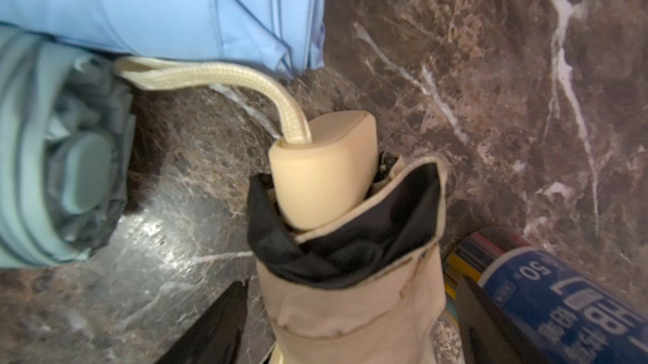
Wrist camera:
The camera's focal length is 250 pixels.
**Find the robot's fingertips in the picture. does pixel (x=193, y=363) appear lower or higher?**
Lower

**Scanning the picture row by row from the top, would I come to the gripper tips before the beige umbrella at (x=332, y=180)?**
No

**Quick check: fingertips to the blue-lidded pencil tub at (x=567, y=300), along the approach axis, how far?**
Around 0.2 inches

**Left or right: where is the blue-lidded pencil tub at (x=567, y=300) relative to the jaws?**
Right

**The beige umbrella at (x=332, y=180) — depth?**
Around 2.7 inches

